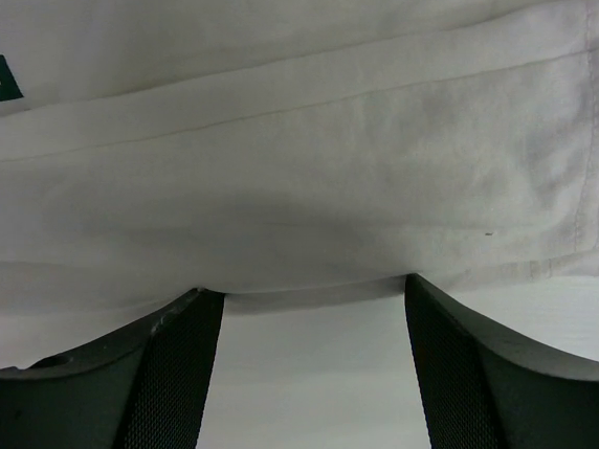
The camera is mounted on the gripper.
> Work out how far the surface at x=291, y=83 is from the surface at x=501, y=416. Roughly is fine.
9cm
> does the surface at x=501, y=416 exceed 15cm in distance from the camera
Write 1 for yes and 0 for no.
0
> Ranking the surface at x=448, y=407 and the surface at x=376, y=407 by distance from the camera, which comes out farther?
the surface at x=376, y=407
> How far away from the viewer does the surface at x=368, y=232 sit? Roughly is fine.
13cm
> Camera distance of the surface at x=561, y=353? Roughly is fine.
8cm
> Not the pixel distance, the real one: how far is the surface at x=161, y=379 from the surface at x=368, y=232? Roughly is fine.
8cm
> Distance, the surface at x=376, y=407 to the surface at x=448, y=407? Roughly is fine.
10cm
> The surface at x=291, y=83 farther than the surface at x=161, y=379 by? Roughly is fine.
2cm
